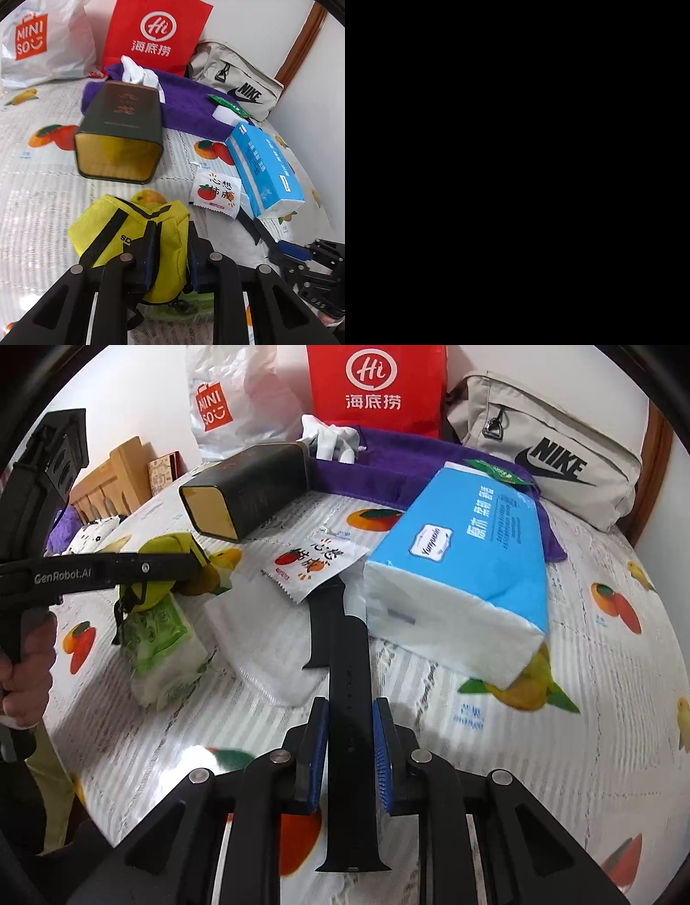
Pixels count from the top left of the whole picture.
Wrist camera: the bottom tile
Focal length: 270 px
in the picture how much farther away the tomato-print sachet near (315, 561) is than the green tissue pack near (160, 638)
Report lengths in centimeters. Answer in JSON.
Answer:
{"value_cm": 5.4}
Which one is less deep in the scene, the black strap near (350, 655) or the blue tissue pack near (466, 552)? Answer in JSON.
Answer:
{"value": "blue tissue pack"}
Measure how far the blue tissue pack near (466, 552) and the green tissue pack near (160, 638) are from each other. Report lengths in centimeters. Answer in JSON.
Answer:
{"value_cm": 16.5}
For this image, is the spot at pixel (478, 545) less than 5 cm away from the camera? Answer in JSON.
Answer:
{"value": false}
More than 7.2 cm between the camera and the spot at pixel (330, 708)? Answer in JSON.
Answer:
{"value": true}
Which is closer to the camera if you compare the spot at pixel (435, 462) and the spot at pixel (270, 702)? Answer in JSON.
Answer:
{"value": "spot at pixel (270, 702)"}
